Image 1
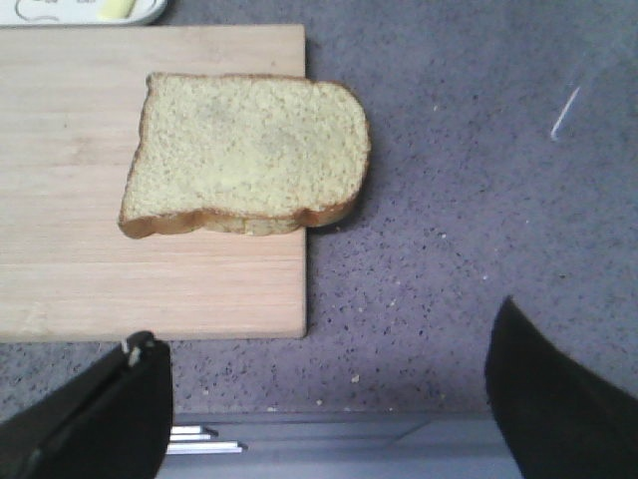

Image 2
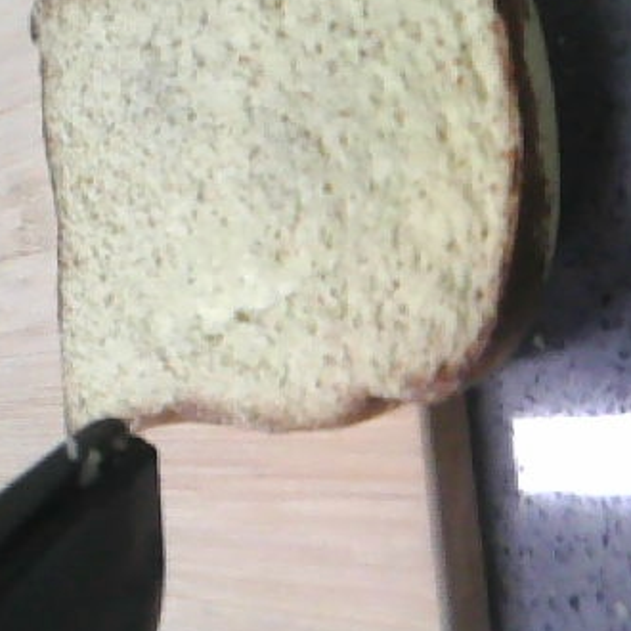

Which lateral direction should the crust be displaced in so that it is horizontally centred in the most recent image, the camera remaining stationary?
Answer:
left
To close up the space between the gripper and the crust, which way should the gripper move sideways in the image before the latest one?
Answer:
left
